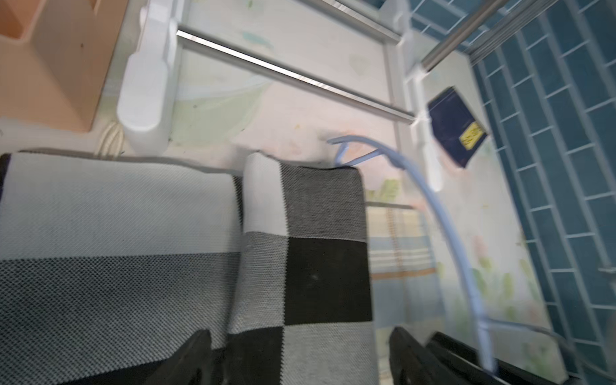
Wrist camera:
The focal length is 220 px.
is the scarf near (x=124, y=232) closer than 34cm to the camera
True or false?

true

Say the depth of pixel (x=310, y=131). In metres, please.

0.313m

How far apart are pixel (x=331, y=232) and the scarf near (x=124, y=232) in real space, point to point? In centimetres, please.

18.3cm

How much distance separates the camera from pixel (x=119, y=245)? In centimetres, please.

16.7cm

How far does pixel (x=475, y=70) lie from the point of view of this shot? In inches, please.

25.7in

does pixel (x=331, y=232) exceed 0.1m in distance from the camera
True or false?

true

